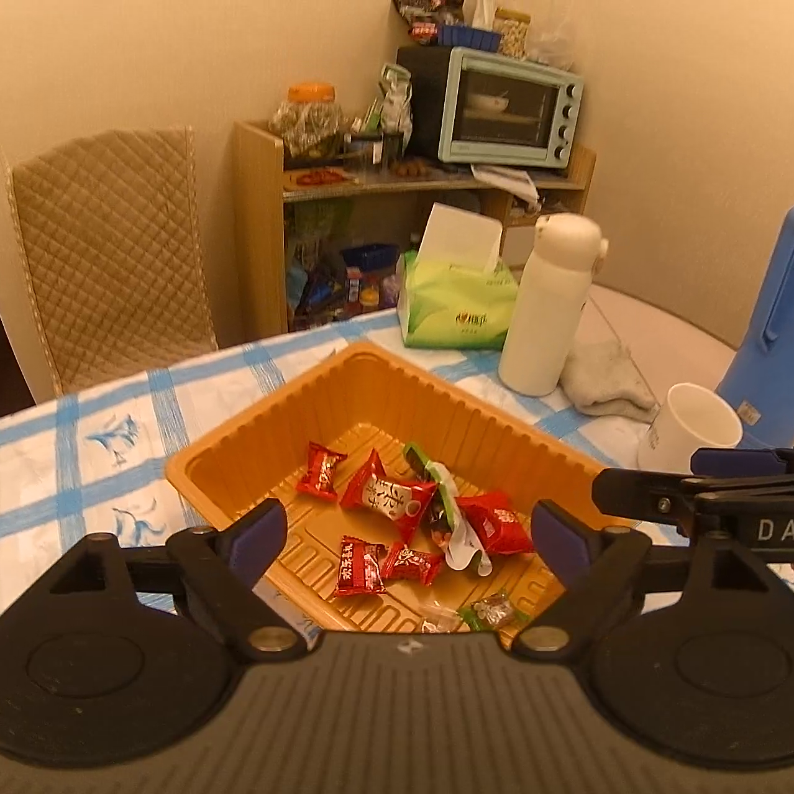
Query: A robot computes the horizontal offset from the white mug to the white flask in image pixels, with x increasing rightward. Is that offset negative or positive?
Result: negative
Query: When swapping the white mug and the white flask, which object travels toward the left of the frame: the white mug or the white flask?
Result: the white mug
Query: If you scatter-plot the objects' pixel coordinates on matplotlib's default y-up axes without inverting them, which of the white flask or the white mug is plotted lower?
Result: the white flask
